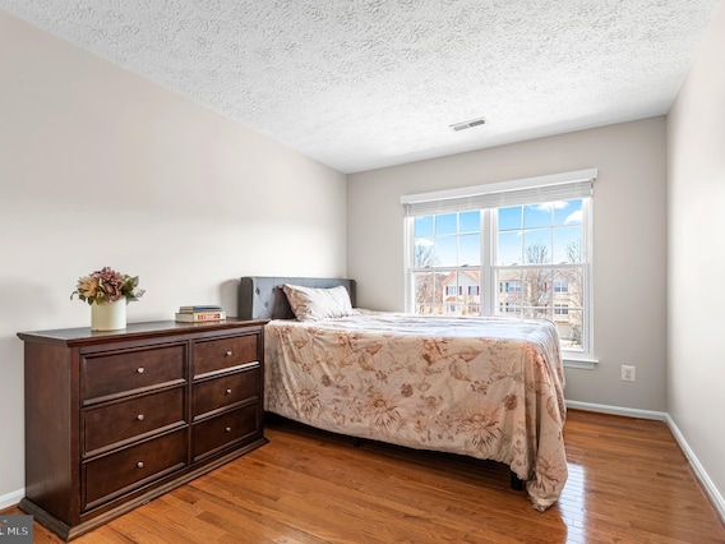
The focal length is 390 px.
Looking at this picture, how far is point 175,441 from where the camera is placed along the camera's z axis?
6.76 ft

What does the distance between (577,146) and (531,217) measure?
70cm

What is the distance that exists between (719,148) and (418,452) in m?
2.30

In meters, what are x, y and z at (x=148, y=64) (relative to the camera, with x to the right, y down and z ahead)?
(-1.29, -1.25, 2.34)

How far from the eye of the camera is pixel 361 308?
4.50 meters

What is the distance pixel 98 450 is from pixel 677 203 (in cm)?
375

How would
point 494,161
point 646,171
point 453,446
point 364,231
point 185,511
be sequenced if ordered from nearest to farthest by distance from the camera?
point 185,511 → point 453,446 → point 646,171 → point 494,161 → point 364,231

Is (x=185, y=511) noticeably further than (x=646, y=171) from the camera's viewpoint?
No

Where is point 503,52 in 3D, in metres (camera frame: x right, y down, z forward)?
(0.80, -1.25, 2.26)

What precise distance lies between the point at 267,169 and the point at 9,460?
2596 millimetres

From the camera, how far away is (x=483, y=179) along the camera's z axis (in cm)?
384

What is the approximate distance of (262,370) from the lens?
2.64 metres

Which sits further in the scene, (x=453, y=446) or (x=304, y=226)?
(x=304, y=226)

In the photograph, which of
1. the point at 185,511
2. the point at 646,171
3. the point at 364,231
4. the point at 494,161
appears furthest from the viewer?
the point at 364,231

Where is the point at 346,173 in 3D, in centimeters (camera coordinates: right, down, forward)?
(-19, -117, 464)

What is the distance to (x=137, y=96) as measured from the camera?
2.45 meters

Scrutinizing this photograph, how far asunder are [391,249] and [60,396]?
324 cm

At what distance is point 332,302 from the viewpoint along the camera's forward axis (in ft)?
11.8

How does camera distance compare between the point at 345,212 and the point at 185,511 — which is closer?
the point at 185,511

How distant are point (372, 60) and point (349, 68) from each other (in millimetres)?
160

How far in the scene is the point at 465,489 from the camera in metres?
2.05

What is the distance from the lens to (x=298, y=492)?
2.00 metres

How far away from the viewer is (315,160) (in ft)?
13.6
